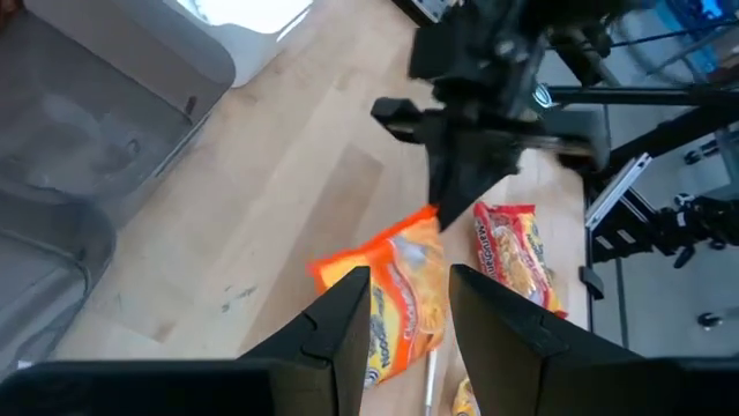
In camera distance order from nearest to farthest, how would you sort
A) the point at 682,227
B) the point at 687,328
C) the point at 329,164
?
the point at 329,164
the point at 682,227
the point at 687,328

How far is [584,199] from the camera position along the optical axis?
2.177ft

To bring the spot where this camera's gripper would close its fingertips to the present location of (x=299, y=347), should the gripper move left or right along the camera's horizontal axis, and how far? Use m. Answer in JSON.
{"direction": "left", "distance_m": 0.022}

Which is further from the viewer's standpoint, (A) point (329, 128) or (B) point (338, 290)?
(A) point (329, 128)

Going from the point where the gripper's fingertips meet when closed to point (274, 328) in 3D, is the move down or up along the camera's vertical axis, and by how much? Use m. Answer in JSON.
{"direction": "down", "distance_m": 0.069}

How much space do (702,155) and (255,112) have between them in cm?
510.7

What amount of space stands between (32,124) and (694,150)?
5.360 meters

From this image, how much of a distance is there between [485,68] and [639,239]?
700 mm

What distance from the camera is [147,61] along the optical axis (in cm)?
27.8

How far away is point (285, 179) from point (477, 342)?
27.7cm

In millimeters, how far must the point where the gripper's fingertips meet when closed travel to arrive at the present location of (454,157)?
185

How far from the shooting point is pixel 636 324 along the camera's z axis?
2345mm

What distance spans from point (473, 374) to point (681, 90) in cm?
64.6

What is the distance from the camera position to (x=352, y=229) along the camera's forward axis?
0.357 meters

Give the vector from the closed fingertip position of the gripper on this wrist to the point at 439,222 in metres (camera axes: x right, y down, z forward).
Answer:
(0.039, -0.011, 0.164)

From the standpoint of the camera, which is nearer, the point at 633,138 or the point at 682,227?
the point at 633,138

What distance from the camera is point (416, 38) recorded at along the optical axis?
24.8 centimetres

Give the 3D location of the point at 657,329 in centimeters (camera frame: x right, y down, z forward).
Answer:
(189.7, 78.5, 246.1)

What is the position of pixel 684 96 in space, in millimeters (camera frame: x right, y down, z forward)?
(447, -165, 531)

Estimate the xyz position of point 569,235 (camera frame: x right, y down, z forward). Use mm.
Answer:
(310, 36, 584)

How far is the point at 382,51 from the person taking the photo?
1.603ft

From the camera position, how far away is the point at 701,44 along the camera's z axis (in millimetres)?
4246

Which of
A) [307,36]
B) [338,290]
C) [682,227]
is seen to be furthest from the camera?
[682,227]

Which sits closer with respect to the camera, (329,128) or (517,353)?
(517,353)

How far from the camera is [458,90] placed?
269 mm

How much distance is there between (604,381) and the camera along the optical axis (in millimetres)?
44

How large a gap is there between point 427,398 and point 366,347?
27.5 cm
